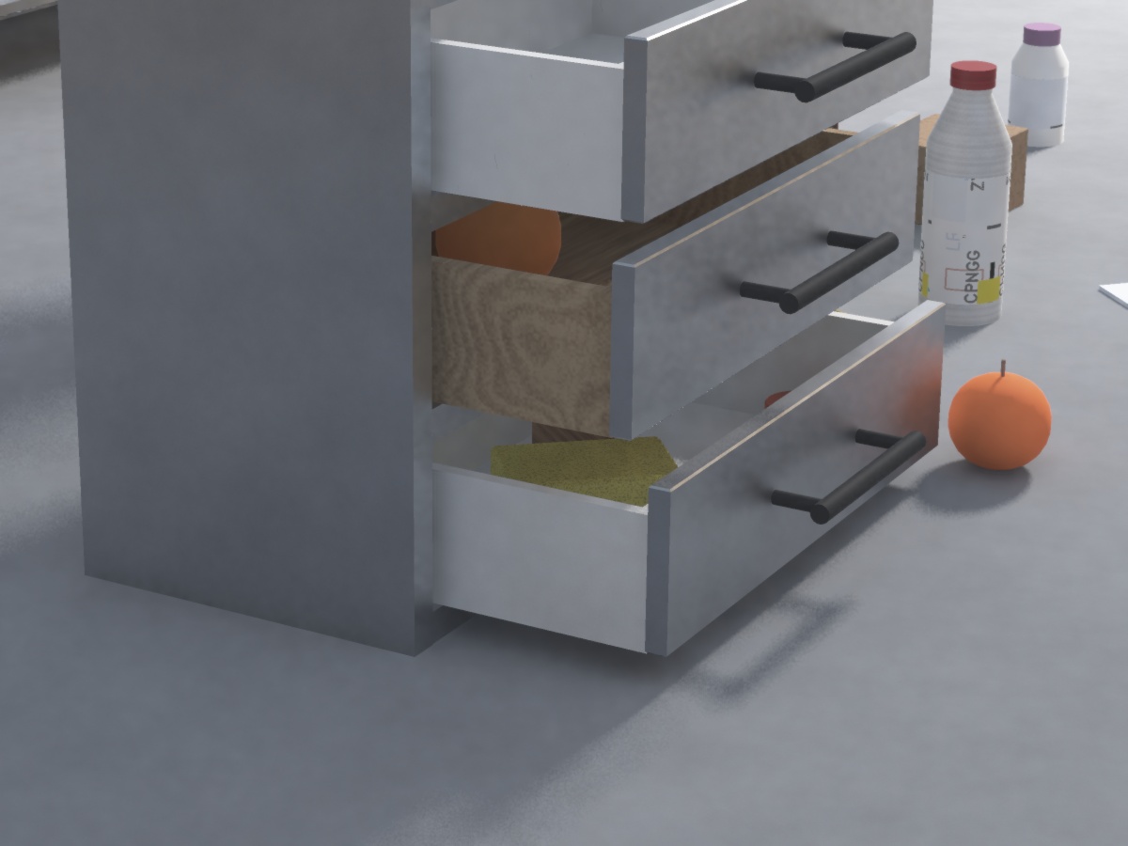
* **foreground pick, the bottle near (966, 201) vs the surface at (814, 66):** the surface at (814, 66)
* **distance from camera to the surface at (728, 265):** 1.50 m
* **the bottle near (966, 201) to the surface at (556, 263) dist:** 0.40 m
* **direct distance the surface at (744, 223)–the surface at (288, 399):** 0.24 m
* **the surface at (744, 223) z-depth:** 1.50 m
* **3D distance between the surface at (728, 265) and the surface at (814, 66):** 0.12 m
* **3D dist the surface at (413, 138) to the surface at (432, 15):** 0.20 m
